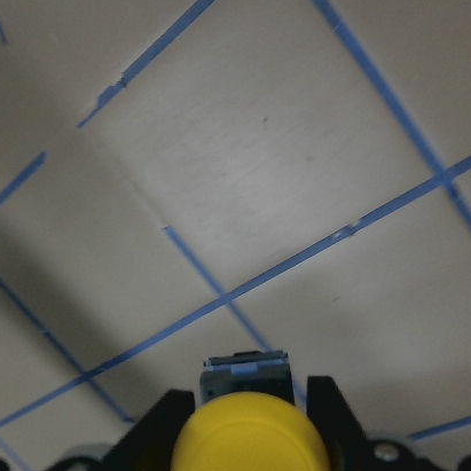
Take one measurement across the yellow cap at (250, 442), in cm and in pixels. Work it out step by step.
True size ≈ 3.6 cm
Edge pixels: (177, 442), (322, 442)
Size in the image = 322 − 177 = 145 px
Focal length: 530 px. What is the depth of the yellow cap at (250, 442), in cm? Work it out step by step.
Distance = focal length × true size ÷ size in the image = 530 × 3.6 ÷ 145 = 13.2 cm
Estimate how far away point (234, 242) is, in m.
0.538
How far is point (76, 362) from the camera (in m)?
0.682
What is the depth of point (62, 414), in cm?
73.6
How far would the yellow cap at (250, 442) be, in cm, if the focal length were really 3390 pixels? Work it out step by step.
Distance = focal length × true size ÷ size in the image = 3390 × 3.6 ÷ 145 = 84.2 cm
